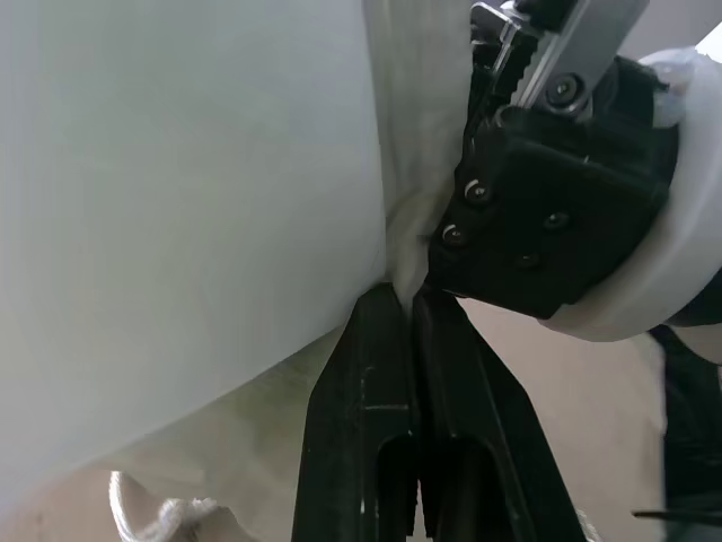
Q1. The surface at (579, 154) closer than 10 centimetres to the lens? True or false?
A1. true

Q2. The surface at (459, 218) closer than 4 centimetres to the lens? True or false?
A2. false

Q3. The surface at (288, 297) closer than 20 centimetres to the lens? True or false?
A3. true

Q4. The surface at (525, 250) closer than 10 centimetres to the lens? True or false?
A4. true

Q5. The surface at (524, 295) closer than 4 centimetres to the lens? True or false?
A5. false

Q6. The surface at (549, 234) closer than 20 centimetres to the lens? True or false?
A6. true

